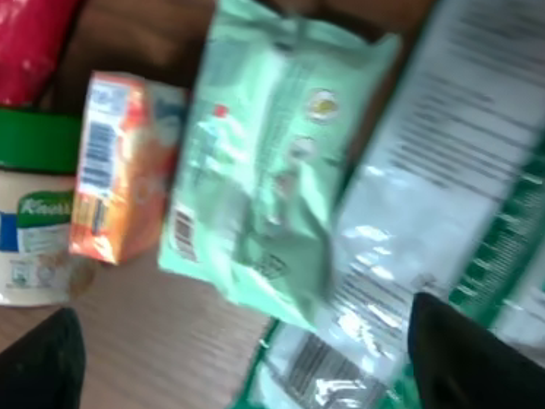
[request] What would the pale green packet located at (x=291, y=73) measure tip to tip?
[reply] Around 12.2 centimetres long.
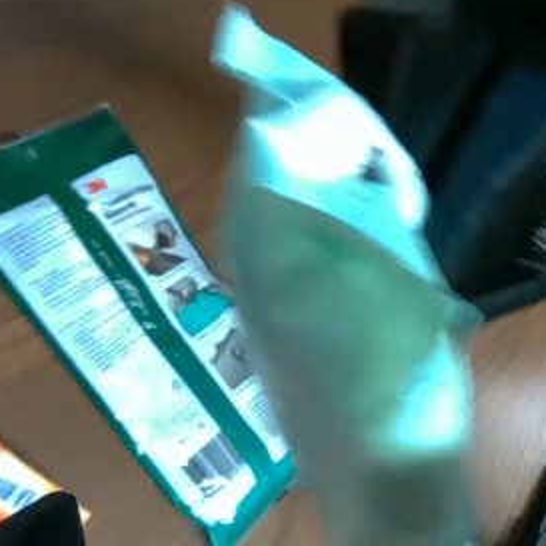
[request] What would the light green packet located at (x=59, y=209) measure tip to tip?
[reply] Around 30.4 centimetres long.
